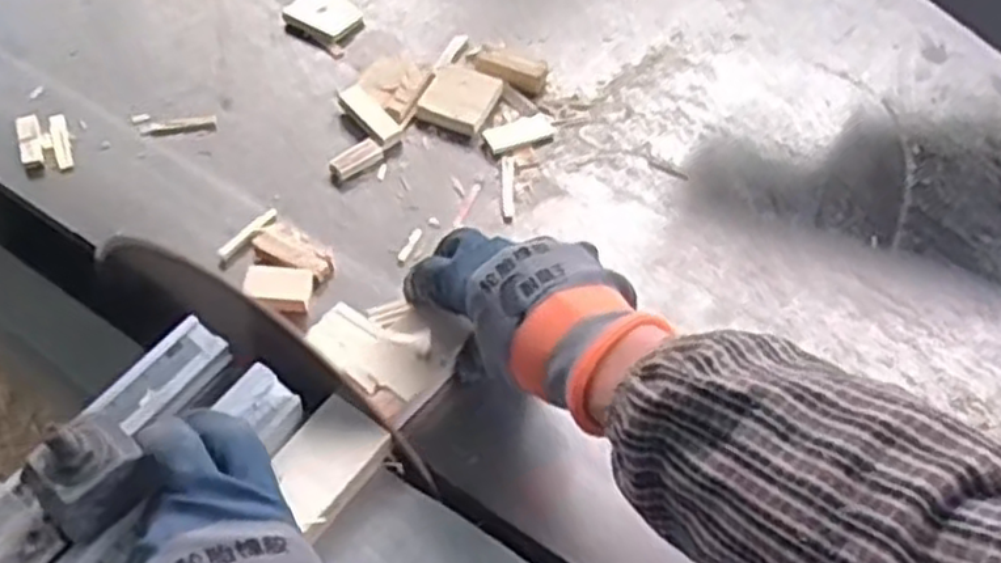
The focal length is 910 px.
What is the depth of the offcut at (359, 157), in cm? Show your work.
Edge pixels: (331, 174), (382, 147)
True size ≈ 4.0 cm
Size in pixels = sqrt((382 - 331)^2 + (174 - 147)^2) = 58 px
Depth = focal length * true size / size in pixels = 910 * 4.0 / 58 = 62.8 cm
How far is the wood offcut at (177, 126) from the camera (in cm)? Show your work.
Edge pixels: (138, 130), (217, 122)
True size ≈ 5.7 cm
Size in pixels = sqrt((217 - 138)^2 + (130 - 122)^2) = 79 px
Depth = focal length * true size / size in pixels = 910 * 5.7 / 79 = 65.7 cm
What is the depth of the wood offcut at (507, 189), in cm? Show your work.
Edge pixels: (507, 155), (508, 222)
True size ≈ 4.6 cm
Size in pixels = sqrt((508 - 507)^2 + (222 - 155)^2) = 67 px
Depth = focal length * true size / size in pixels = 910 * 4.6 / 67 = 62.5 cm
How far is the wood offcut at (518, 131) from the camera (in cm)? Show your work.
Edge pixels: (485, 145), (553, 122)
True size ≈ 5.2 cm
Size in pixels = sqrt((553 - 485)^2 + (145 - 122)^2) = 72 px
Depth = focal length * true size / size in pixels = 910 * 5.2 / 72 = 65.7 cm
